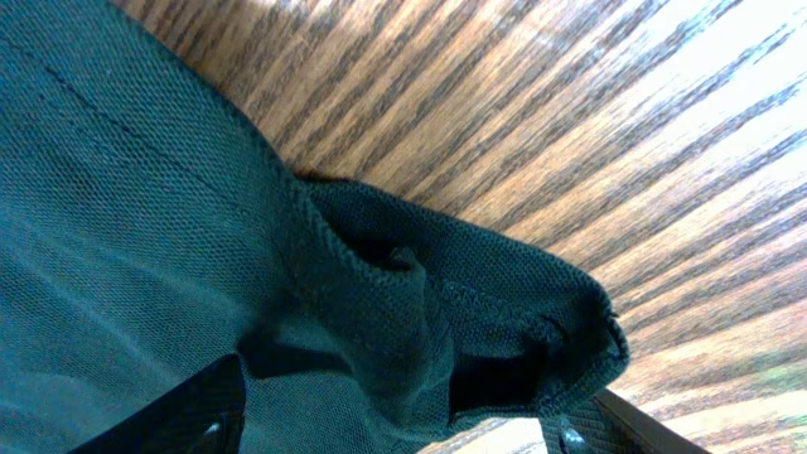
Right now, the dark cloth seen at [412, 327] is 30 mm from the gripper tips.
